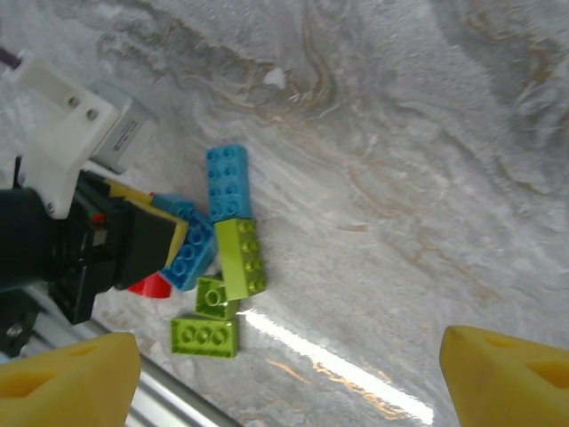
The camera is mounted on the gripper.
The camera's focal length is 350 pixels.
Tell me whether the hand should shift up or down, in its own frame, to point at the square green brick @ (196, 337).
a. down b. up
a.
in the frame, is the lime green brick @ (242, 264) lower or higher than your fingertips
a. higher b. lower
a.
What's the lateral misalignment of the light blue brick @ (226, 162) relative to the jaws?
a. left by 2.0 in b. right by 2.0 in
a.
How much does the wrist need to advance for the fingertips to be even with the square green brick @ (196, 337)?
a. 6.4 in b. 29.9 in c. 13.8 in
a.
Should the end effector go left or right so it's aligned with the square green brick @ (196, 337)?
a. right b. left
b.
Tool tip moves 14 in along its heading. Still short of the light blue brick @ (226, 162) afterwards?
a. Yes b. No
b.
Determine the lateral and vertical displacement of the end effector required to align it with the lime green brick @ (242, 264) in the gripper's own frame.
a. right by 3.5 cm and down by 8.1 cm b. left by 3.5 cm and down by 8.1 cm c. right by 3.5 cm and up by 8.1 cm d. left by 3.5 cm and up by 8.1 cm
b.
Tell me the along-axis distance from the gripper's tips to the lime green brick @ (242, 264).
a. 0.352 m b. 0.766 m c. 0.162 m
c.
